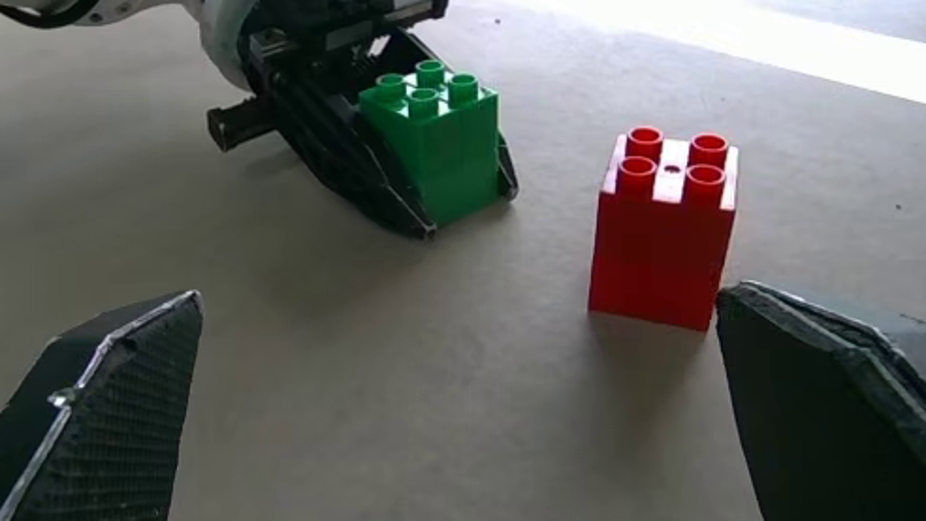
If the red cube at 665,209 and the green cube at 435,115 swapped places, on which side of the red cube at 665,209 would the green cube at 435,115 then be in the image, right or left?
right

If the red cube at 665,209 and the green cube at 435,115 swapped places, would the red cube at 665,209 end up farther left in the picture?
yes

